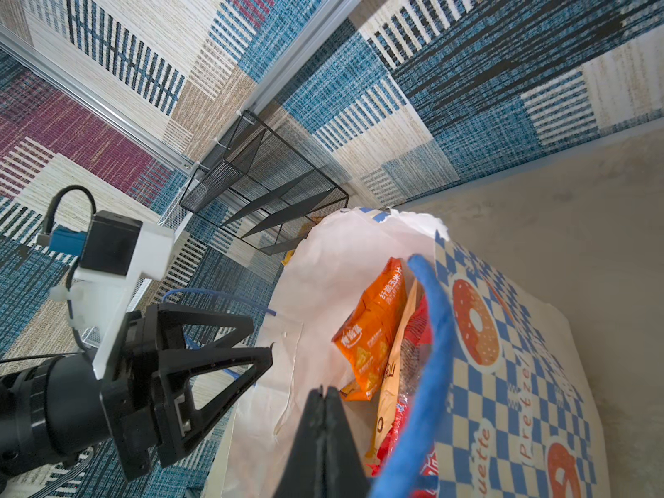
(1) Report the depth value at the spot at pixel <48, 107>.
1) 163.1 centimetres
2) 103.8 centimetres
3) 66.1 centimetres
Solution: 3)
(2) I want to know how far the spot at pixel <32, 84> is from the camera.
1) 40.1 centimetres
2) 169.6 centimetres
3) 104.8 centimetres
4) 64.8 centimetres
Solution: 4)
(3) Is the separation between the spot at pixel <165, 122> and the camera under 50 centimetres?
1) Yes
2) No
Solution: 2)
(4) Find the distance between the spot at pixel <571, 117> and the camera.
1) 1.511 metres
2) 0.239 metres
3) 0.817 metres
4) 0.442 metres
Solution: 4)
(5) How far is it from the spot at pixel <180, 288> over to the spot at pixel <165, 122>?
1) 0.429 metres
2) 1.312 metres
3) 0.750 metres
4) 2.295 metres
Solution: 1)
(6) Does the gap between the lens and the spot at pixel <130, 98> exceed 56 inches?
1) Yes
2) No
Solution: 2)
